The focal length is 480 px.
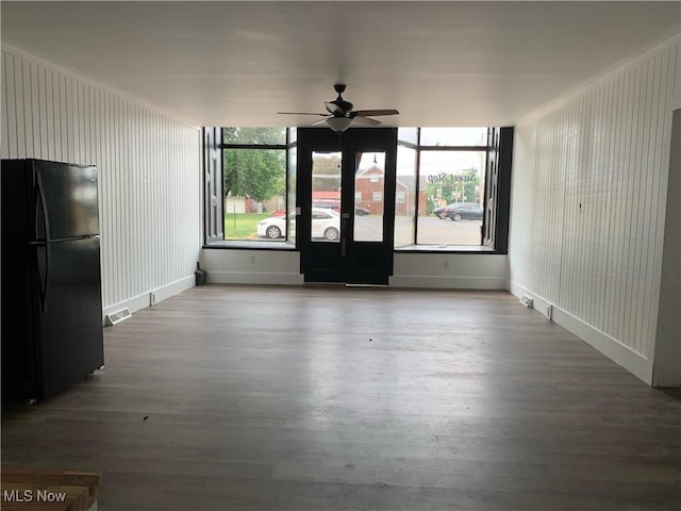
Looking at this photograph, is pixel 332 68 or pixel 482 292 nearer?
pixel 332 68

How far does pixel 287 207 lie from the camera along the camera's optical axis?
334 inches

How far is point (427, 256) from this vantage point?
8.13m

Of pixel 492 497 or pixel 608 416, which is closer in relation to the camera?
pixel 492 497

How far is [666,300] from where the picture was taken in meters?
3.76

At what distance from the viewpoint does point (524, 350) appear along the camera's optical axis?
4.68 meters

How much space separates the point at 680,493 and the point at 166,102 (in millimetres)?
6264

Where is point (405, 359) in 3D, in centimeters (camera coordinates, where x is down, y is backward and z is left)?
(94, -438, -60)

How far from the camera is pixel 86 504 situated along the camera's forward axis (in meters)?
1.38

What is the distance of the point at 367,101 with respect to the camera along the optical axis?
5.89 metres

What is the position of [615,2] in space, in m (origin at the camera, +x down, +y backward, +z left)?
(-1.54, -2.93, -1.67)

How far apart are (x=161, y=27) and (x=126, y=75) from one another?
1.62 meters

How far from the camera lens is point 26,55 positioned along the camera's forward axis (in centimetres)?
410

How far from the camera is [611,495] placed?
234 cm

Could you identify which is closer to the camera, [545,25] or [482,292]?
[545,25]

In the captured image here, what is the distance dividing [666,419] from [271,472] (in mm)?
2607

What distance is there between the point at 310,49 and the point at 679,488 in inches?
148

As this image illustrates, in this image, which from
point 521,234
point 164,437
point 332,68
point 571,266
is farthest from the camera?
point 521,234

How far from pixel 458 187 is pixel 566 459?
6.16 m

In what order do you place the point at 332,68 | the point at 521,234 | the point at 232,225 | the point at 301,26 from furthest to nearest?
1. the point at 232,225
2. the point at 521,234
3. the point at 332,68
4. the point at 301,26

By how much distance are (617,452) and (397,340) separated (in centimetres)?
247

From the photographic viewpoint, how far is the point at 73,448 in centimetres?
274

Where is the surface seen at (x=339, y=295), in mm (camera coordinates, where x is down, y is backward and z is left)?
(617, -7445, 8)
